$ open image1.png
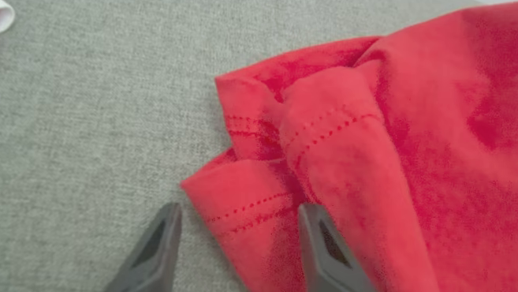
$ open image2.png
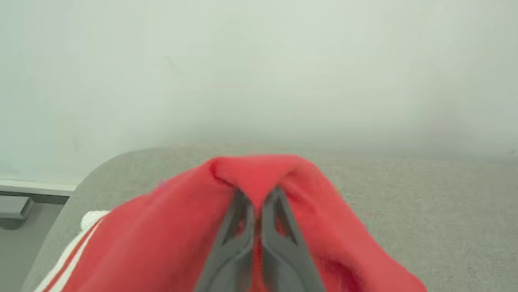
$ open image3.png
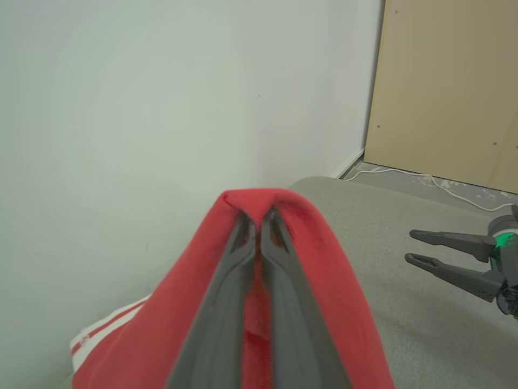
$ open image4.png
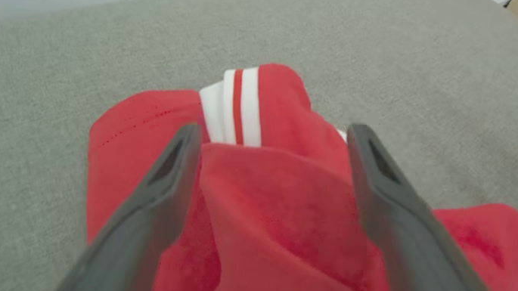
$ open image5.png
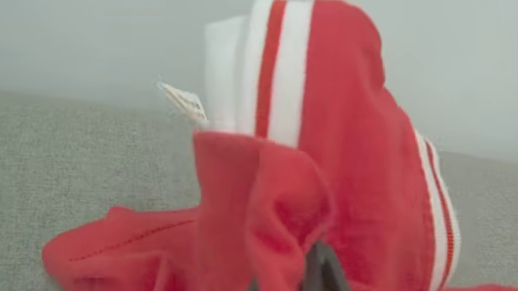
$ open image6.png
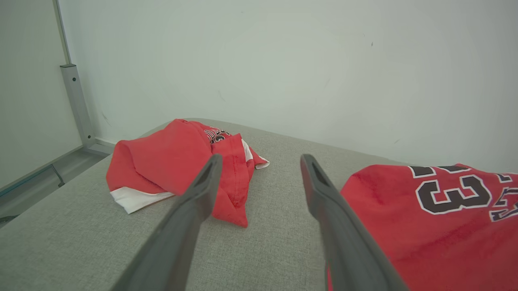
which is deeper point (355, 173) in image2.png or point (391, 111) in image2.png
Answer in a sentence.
From the camera's viewpoint, the farther of point (355, 173) in image2.png and point (391, 111) in image2.png is point (391, 111) in image2.png.

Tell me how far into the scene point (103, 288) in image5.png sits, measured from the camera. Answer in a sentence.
Point (103, 288) in image5.png lies at roughly 17.5 centimeters from the camera.

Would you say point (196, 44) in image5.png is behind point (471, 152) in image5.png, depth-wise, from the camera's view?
No.

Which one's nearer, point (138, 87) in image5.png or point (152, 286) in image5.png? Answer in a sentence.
Of point (138, 87) in image5.png and point (152, 286) in image5.png, the one in front from the camera's view is point (152, 286) in image5.png.

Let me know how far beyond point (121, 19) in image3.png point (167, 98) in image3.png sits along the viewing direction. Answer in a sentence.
From the viewpoint, point (167, 98) in image3.png is farther than point (121, 19) in image3.png by approximately 8.4 centimeters.

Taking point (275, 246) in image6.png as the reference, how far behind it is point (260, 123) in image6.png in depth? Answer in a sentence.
From the camera, point (260, 123) in image6.png is more distant than point (275, 246) in image6.png by 41.8 centimeters.

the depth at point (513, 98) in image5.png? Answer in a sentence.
From the lens, point (513, 98) in image5.png is about 57.2 centimeters away.

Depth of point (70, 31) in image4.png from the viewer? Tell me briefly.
Point (70, 31) in image4.png sits 26.2 centimeters from the camera.

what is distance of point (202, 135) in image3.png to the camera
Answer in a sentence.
In camera coordinates, point (202, 135) in image3.png has a depth of 49.2 centimeters.

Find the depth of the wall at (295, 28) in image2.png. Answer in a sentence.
The camera is separated from the wall at (295, 28) in image2.png by 38.5 centimeters.

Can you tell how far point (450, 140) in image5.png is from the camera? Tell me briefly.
Point (450, 140) in image5.png is at a depth of 59.1 centimeters.

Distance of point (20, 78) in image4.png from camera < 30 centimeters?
Yes.

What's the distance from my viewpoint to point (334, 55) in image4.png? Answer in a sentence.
Point (334, 55) in image4.png has a depth from the camera of 29.2 centimeters.

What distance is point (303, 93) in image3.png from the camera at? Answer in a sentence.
The camera sees point (303, 93) in image3.png at a depth of 72.4 centimeters.

